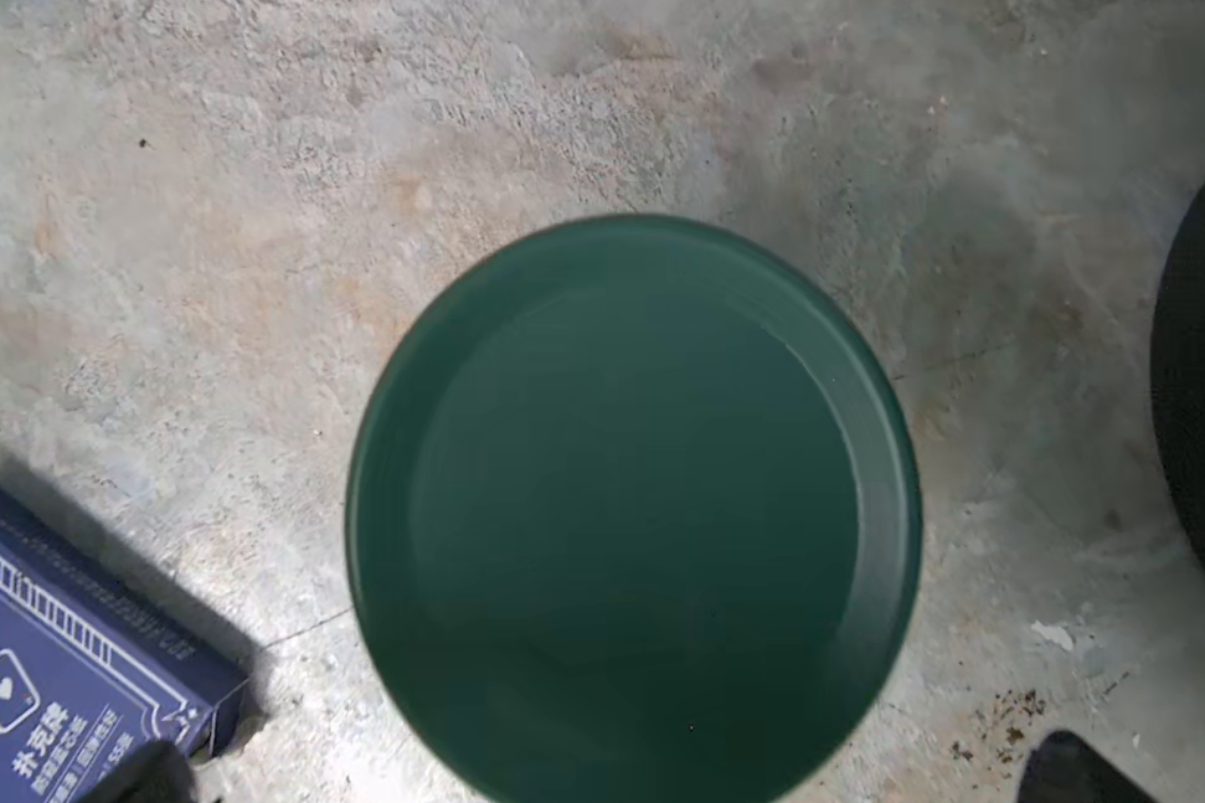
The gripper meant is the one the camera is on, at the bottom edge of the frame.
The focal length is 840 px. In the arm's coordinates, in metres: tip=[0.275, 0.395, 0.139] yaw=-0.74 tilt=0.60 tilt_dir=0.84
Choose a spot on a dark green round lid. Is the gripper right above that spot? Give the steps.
Dark green round lid: at (637, 508)
Spot straight below the gripper: (594, 690)
Offset right in the picture: about 0.007 m
Offset up in the picture: about 0.027 m
Picture right, in the arm's axes = (cos(yaw), sin(yaw)) = (cos(-0.74), sin(-0.74)) = (0.738, -0.674)
Picture up, in the arm's axes = (-sin(yaw), cos(yaw)) = (0.674, 0.738)
Move = offset right * picture right + offset up * picture up = 0.007 * (0.738, -0.674) + 0.027 * (0.674, 0.738) = (0.023, 0.015) m
Target = tip + move = (0.275, 0.395) + (0.023, 0.015) = (0.298, 0.410) m
Length of the move = sqrt(0.023^2 + 0.015^2) = 0.027 m
Lined up (within 0.02 m)? 0.027 >= 0.02, so no
